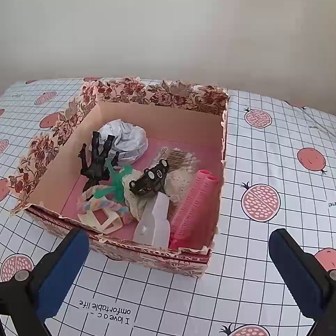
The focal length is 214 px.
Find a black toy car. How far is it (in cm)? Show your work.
Position in the image: (150, 180)
Edge pixels: (144, 169), (158, 191)
Apparent size = √((158 - 144)² + (191 - 169)²) = 26 px
True size ≈ 3.2 cm
Depth = focal length · true size / apparent size = 214 · 3.2 / 26 = 26.3 cm
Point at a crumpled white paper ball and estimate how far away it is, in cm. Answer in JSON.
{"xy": [126, 138], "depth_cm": 33.1}
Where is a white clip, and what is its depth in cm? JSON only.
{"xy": [155, 221], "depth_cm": 22.6}
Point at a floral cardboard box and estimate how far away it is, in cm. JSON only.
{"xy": [122, 93], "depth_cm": 32.7}
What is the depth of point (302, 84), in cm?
49.4
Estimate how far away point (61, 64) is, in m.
0.623
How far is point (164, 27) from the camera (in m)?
0.479
